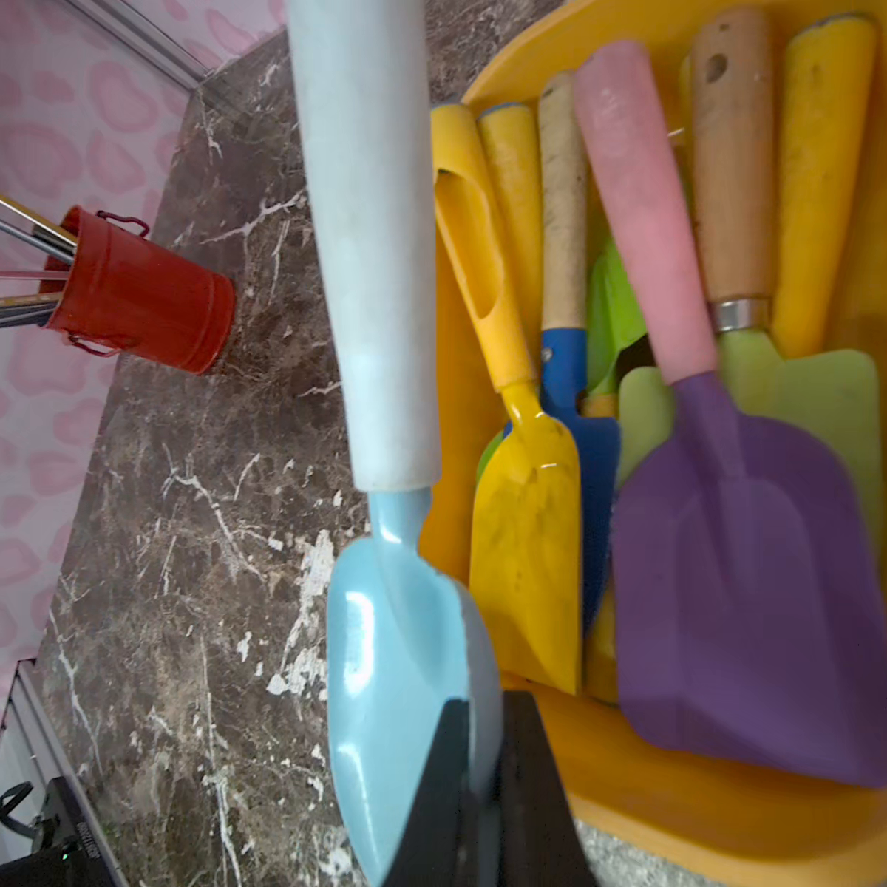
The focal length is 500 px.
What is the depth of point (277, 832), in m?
0.291
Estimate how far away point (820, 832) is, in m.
0.106
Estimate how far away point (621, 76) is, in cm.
15.4
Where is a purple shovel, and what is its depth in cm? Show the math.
Position in the image: (757, 675)
Edge pixels: (631, 42), (774, 766)
Size in the image = √((774 − 631)² + (766 − 42)²) = 738 px
Actual size ≈ 19.7 cm
Distance from the camera = focal length × actual size / size in the image = 500 × 19.7 / 738 = 13.3 cm
